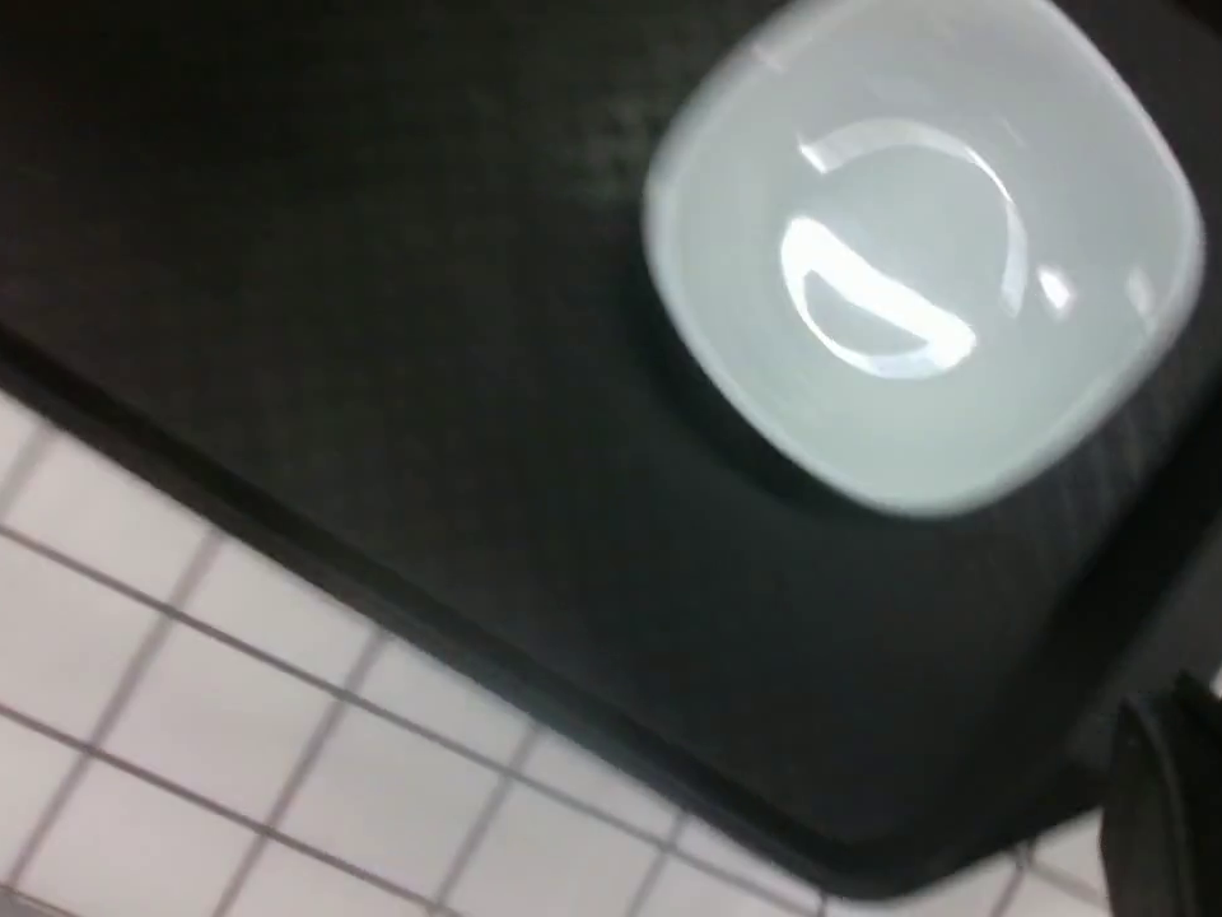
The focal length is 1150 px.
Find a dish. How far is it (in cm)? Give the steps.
Position in the image: (924, 254)
Edges: (732, 406), (1109, 65)
Apparent size = √((1109 − 732)² + (406 − 65)²) = 508 px
True size ≈ 13.6 cm
Depth = focal length × true size / apparent size = 1150 × 13.6 / 508 = 30.8 cm
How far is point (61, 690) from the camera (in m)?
0.296
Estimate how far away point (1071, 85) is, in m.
0.309
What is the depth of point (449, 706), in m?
0.313
